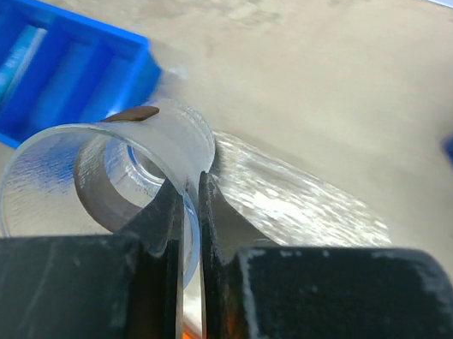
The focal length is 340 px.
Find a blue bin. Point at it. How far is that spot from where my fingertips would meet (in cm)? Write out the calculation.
Where the fingertips would meet: at (192, 179), depth: about 14.9 cm
Blue bin: at (92, 69), depth: about 48.6 cm
Forward = object depth - fingertip depth = 48.6 - 14.9 = 33.7 cm
Right of the fingertips: about -14.8 cm
Down from the fingertips: about -11.8 cm
Distance = sqrt(forward^2 + right^2 + down^2) = sqrt(33.7^2 + (-14.8)^2 + (-11.8)^2) = 38.7 cm
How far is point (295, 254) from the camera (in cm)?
3.3
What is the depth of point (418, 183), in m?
0.414
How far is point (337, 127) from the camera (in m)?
0.447
